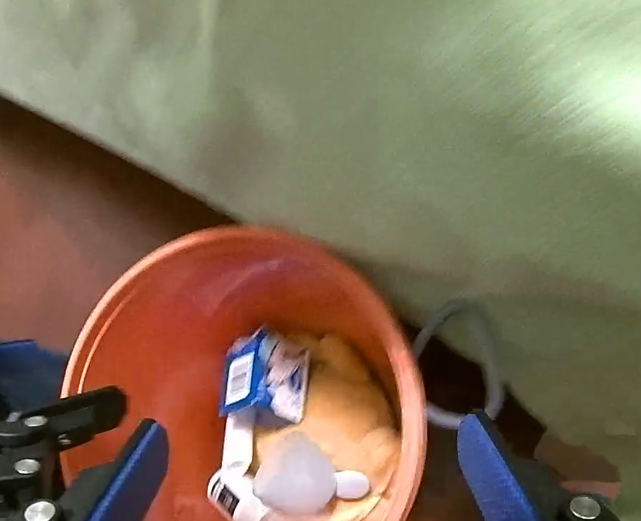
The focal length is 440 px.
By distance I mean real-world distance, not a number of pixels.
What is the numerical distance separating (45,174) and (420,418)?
0.970 m

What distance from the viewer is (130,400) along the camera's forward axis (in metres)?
0.297

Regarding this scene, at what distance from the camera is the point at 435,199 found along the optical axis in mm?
141

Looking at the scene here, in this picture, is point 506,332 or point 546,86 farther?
point 506,332

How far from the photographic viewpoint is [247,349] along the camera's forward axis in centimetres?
36.3

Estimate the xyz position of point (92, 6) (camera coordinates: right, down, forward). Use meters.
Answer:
(-0.116, -0.136, 0.177)

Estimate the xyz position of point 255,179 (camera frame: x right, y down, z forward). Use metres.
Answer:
(-0.035, -0.044, 0.232)

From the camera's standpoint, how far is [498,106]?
0.095m

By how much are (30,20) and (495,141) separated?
0.320 m

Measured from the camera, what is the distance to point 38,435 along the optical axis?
0.345 feet

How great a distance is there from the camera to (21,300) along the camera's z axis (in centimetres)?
68.8

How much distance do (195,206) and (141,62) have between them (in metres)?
0.471

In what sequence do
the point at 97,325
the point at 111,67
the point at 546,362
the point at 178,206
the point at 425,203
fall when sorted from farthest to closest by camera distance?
1. the point at 178,206
2. the point at 97,325
3. the point at 111,67
4. the point at 546,362
5. the point at 425,203

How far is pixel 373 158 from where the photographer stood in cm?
15.0

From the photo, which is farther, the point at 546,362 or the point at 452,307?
the point at 452,307

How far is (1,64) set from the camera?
376 mm

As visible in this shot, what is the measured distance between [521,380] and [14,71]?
0.558m

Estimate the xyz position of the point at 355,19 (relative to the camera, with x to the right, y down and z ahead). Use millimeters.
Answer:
(10, -67, 108)

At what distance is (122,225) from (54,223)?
0.654 ft

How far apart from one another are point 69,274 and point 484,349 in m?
0.703

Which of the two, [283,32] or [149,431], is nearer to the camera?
[149,431]

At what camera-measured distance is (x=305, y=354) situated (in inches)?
14.89

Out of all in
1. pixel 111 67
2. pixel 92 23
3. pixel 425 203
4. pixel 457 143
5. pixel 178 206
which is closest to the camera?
pixel 457 143
